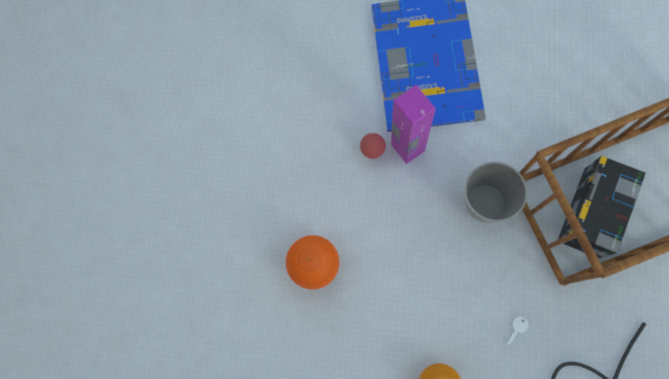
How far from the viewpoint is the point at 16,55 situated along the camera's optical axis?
1023mm

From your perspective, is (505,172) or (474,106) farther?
(474,106)

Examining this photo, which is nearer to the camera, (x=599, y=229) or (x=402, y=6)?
(x=599, y=229)

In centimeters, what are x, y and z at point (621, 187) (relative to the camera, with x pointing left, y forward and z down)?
(-42.3, 79.8, -0.3)

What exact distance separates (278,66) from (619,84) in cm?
58.4

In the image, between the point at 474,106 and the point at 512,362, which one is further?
the point at 474,106

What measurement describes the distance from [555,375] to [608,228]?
9.13 inches

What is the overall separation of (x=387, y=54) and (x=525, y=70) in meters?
0.238

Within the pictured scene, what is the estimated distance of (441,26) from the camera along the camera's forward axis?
3.125 ft

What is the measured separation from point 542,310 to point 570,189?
201 millimetres

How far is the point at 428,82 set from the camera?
0.930m

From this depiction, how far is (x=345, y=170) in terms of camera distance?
0.915 meters

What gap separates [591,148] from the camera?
2.831 feet

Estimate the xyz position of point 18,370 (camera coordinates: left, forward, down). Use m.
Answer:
(0.515, 0.882, 0.295)

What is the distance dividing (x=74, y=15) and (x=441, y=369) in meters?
0.914

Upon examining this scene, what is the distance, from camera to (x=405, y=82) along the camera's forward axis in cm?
93.3

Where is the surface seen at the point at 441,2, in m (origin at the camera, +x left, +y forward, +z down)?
(-0.190, 0.963, -0.332)

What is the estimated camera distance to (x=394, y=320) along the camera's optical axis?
850 millimetres

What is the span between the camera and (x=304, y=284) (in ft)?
2.683

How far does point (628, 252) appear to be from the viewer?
2.738ft

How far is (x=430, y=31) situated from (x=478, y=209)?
1.066ft
